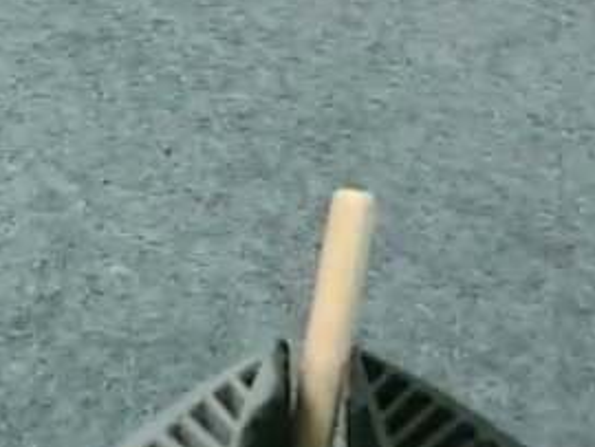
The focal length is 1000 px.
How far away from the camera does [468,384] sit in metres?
0.301

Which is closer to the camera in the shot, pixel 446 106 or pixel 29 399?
pixel 29 399

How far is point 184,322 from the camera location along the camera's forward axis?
0.305 meters

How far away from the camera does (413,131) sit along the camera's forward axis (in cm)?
38.5

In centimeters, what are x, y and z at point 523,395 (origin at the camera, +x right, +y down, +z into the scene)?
(6.8, 5.2, 30.1)

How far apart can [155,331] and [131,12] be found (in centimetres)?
16.7

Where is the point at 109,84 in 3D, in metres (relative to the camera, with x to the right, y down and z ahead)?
(-0.070, -0.052, 0.384)

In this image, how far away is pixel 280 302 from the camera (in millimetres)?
316

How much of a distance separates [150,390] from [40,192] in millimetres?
89

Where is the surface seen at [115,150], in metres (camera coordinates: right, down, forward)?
(-0.063, -0.025, 0.357)

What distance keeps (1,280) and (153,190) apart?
0.191ft

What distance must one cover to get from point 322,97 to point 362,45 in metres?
0.041

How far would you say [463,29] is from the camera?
17.13 inches

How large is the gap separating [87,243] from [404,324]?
0.104 meters

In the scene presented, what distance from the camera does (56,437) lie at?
0.911 feet

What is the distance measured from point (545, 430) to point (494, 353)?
2.9 centimetres

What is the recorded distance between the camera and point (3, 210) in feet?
1.098

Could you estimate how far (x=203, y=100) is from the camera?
383 mm

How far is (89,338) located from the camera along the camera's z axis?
30.0cm
